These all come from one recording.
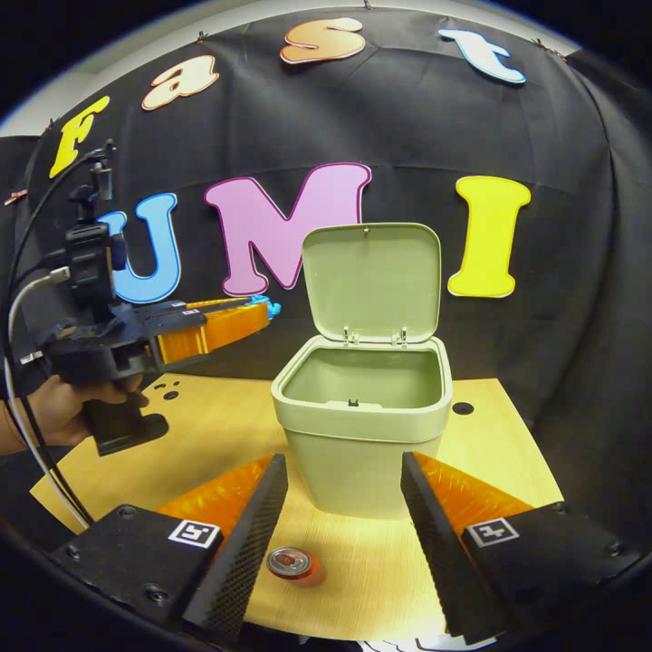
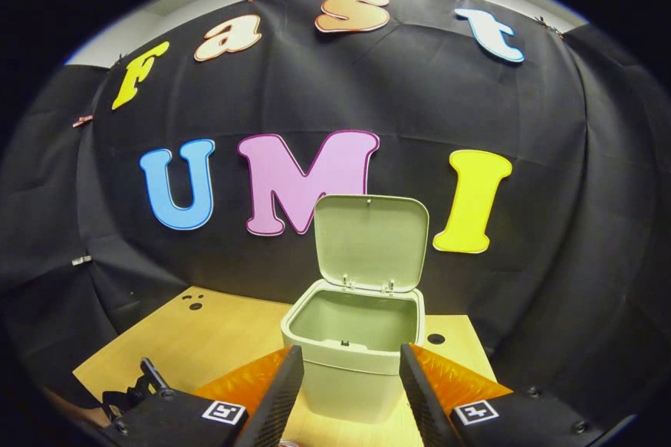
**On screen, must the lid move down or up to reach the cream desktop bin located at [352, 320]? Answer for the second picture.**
Down.

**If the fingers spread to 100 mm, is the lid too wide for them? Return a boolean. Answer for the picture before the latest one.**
True

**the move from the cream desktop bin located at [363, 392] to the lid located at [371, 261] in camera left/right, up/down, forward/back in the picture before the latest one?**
Right by 2 mm / up by 223 mm / back by 127 mm.

